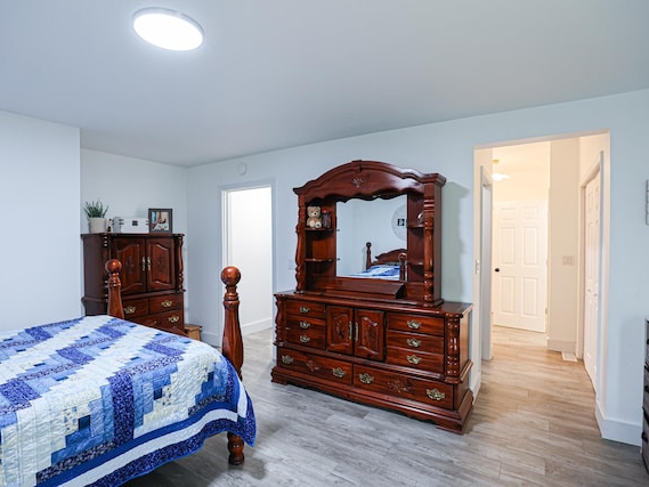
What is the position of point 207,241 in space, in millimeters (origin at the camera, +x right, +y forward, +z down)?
(-1604, 4888, -31)

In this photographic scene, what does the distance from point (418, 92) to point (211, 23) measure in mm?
1451

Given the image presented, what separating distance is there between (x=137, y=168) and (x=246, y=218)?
1.61 metres

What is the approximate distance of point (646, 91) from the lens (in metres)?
2.47

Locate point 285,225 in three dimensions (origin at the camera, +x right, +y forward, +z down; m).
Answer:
(-0.45, 4.12, -0.21)

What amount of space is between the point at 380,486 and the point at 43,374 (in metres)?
1.85

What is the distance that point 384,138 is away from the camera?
3.45m

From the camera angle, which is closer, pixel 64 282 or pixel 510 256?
pixel 64 282

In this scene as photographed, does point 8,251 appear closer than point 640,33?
No

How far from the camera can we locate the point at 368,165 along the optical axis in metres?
3.13

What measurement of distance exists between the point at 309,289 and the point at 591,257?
2.88 meters

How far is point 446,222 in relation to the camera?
3175 millimetres

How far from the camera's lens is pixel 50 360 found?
1.85 m

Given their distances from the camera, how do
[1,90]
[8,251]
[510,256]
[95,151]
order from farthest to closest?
[510,256] → [95,151] → [8,251] → [1,90]

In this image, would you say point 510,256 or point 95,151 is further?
point 510,256

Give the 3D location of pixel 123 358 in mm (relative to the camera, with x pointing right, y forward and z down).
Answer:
(-1060, 1882, 608)

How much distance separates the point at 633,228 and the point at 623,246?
14 centimetres

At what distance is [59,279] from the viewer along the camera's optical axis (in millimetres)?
3137

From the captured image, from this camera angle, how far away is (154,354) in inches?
77.3

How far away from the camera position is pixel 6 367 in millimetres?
1746

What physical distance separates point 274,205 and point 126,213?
1.87 meters

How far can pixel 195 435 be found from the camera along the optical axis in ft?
6.25

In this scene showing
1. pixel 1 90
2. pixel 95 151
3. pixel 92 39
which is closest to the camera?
pixel 92 39
